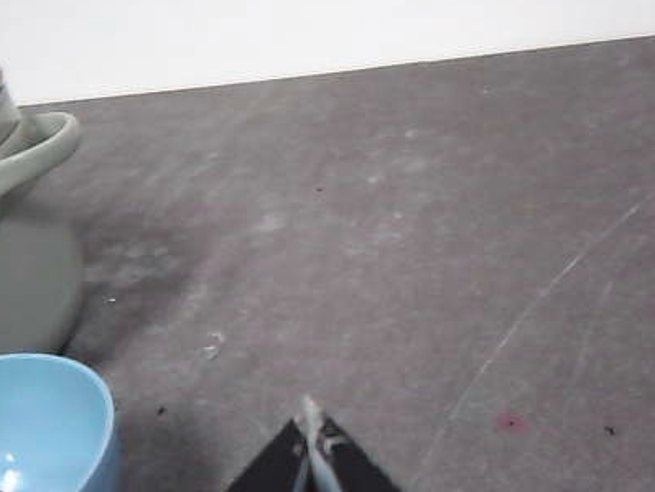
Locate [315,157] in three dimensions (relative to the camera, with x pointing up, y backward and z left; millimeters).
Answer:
(69, -586, 10)

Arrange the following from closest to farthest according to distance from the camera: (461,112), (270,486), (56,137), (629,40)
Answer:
1. (270,486)
2. (56,137)
3. (461,112)
4. (629,40)

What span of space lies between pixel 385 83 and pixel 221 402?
455mm

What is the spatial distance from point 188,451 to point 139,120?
49.3 centimetres

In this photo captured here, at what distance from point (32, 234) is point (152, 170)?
0.28 m

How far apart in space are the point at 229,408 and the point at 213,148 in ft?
1.12

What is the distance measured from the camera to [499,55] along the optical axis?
0.74 m

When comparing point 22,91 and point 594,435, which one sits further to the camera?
point 22,91

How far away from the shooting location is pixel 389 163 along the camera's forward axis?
0.55m

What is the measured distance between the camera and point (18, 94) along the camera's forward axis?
2.861ft

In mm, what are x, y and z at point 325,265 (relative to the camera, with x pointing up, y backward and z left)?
(-12, -436, 1)

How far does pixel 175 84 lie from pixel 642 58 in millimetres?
471

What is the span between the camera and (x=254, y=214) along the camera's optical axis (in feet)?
1.68

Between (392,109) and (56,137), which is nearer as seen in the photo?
(56,137)

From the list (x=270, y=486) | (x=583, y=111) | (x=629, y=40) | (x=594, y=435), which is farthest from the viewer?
(x=629, y=40)

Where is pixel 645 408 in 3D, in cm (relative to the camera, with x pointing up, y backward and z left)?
(-6.5, -29.6, -12.7)

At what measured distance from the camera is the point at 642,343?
0.33 m

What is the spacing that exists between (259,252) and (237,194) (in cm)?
9.6

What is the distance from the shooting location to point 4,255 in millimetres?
328

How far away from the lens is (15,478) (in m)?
0.29

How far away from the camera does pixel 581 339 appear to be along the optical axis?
34.0 centimetres

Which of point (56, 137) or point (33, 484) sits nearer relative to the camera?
point (33, 484)

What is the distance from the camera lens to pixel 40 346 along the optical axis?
13.85 inches
